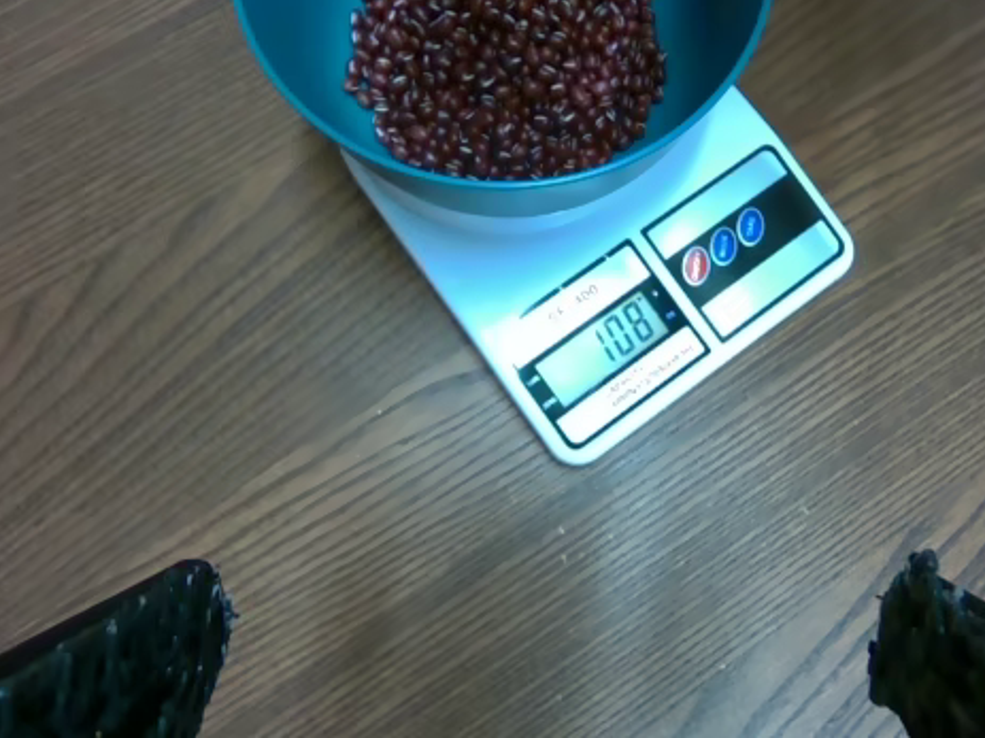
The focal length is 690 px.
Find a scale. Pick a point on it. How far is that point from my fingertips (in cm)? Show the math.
Where the fingertips would meet: at (558, 603), depth ≈ 9.5 cm
Scale: at (611, 294), depth ≈ 27.3 cm
Forward = object depth − fingertip depth = 27.3 − 9.5 = 17.8 cm
Right of the fingertips ≈ 1.9 cm
Down from the fingertips ≈ -5.9 cm
Total distance = √(forward² + right² + down²) = √(17.8² + 1.9² + (-5.9)²) = 18.8 cm
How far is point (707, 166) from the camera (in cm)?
28.2
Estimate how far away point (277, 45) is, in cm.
21.4
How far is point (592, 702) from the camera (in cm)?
26.1
